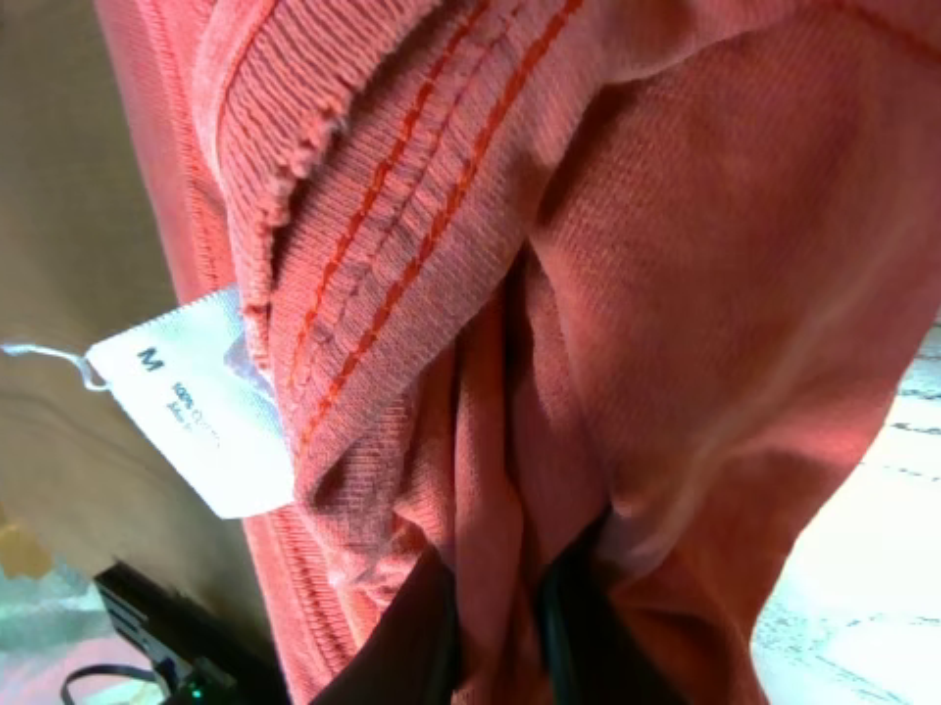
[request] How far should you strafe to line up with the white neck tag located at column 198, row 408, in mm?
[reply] left by 80
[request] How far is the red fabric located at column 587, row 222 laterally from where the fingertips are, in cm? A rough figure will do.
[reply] right by 1
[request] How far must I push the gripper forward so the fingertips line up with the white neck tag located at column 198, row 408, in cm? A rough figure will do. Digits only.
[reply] 7
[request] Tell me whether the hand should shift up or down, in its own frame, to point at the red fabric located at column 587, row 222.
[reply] up
